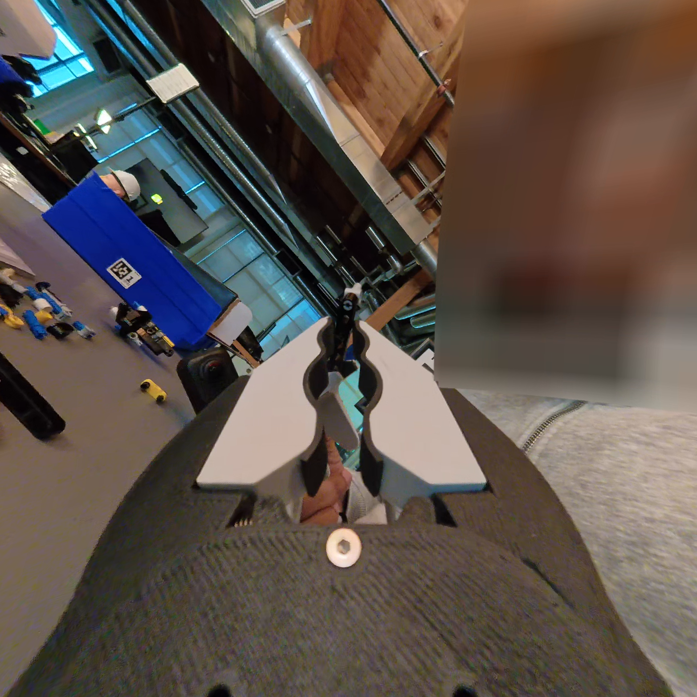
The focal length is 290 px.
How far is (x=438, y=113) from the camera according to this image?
2.667 meters

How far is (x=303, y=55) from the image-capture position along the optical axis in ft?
8.254

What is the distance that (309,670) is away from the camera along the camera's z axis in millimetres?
38

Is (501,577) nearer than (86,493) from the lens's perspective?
Yes

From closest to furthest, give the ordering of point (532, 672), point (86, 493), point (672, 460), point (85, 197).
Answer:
point (532, 672), point (86, 493), point (672, 460), point (85, 197)

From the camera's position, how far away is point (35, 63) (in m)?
4.819

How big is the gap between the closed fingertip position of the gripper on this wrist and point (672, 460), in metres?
0.192

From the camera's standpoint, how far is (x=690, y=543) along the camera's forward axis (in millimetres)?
133

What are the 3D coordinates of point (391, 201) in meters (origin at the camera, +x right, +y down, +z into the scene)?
(0.409, -1.397, 2.782)

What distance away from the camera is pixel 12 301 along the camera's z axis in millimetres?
180

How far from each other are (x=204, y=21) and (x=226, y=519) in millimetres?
5496

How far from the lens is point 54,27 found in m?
4.817

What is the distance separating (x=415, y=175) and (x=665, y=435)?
373.2cm

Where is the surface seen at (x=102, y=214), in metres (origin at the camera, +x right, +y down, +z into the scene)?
(-0.381, -0.208, 0.453)

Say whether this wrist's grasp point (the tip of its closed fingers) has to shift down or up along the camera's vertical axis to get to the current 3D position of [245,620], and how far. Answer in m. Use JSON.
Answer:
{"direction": "down", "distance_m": 0.054}

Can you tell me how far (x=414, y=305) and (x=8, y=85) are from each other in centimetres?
327.1

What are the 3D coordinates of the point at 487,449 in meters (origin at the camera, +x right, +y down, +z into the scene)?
(0.034, 0.025, 0.072)

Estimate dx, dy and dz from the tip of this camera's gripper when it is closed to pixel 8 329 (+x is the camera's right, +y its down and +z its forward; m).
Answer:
(-0.188, 0.004, 0.009)

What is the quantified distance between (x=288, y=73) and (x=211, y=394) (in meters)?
3.314

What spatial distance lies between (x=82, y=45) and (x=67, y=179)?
5610 mm

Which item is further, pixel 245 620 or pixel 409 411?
pixel 409 411

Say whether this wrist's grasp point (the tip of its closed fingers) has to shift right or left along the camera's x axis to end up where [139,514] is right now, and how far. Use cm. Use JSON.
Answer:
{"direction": "left", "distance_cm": 4.2}

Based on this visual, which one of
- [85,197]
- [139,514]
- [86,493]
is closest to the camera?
[139,514]

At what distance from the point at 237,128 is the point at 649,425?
6146mm

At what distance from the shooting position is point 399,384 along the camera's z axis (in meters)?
0.092

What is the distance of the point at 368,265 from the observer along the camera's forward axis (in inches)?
177.72

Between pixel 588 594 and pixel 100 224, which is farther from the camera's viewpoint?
pixel 100 224
